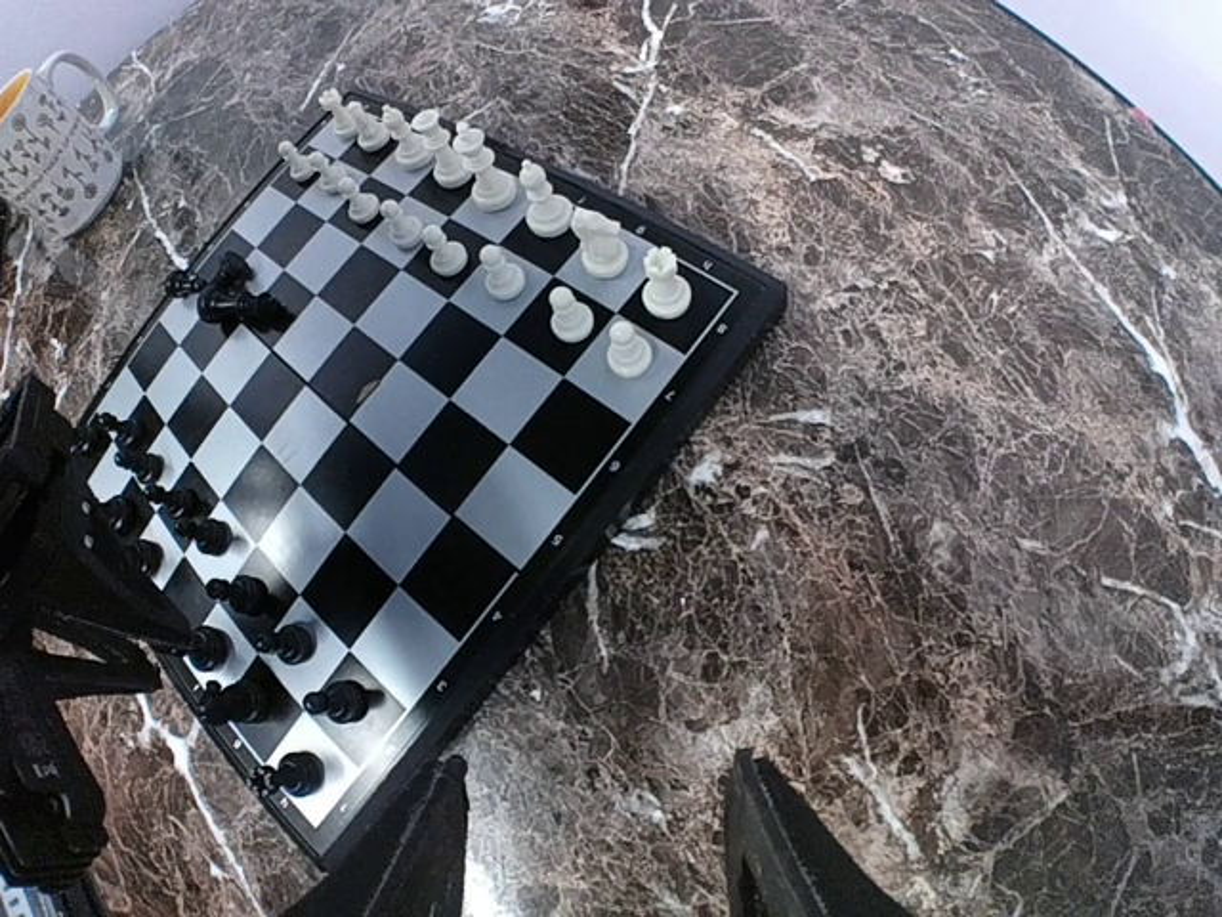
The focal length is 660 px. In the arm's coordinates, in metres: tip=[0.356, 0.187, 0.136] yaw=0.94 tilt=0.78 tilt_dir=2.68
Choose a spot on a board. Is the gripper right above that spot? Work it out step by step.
Board: pixel (417, 463)
Going straight down, the gripper lands at: (660, 726)
Error right in the image: about -0.086 m
Error up in the image: about 0.094 m
Image right, in the arm's axes = (cos(yaw), sin(yaw)) = (cos(0.94), sin(0.94)) = (0.590, 0.808)
Image up, in the arm's axes = (-sin(yaw), cos(yaw)) = (-0.808, 0.590)
Move = error right * image right + error up * image up = -0.086 * (0.590, 0.808) + 0.094 * (-0.808, 0.590) = (-0.127, -0.014) m
Target = tip + move = (0.356, 0.187) + (-0.127, -0.014) = (0.229, 0.173) m
Distance to move = sqrt((-0.127)^2 + (-0.014)^2) = 0.128 m
Lined up (within 0.02 m)? 0.128 >= 0.02, so no
